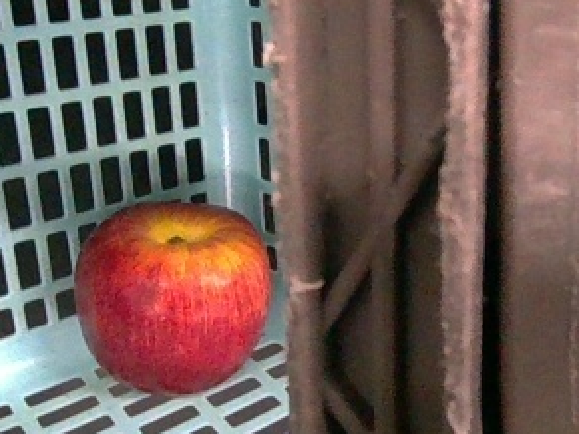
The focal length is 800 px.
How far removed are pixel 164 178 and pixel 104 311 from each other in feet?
0.223

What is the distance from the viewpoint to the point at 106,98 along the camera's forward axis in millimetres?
330

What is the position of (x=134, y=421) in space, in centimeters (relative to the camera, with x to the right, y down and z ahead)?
(-5.8, 7.8, 31.9)

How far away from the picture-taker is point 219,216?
1.109 feet

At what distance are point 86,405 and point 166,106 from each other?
0.410 feet

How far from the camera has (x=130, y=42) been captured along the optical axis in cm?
32.8

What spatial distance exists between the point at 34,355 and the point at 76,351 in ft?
0.053

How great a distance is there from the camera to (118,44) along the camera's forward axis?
0.326 meters

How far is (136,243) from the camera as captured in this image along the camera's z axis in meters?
0.317

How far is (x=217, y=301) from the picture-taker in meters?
0.319

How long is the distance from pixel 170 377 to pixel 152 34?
138mm

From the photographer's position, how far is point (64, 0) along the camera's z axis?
0.308m

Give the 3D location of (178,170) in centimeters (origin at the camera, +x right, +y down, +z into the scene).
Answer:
(-4.8, -2.1, 35.8)

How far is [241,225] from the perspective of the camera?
1.123 ft

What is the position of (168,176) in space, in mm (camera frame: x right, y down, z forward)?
(-52, -18, 356)

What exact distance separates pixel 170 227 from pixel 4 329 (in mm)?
78

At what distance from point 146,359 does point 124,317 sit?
1.8cm

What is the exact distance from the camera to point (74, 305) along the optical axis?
34.8cm
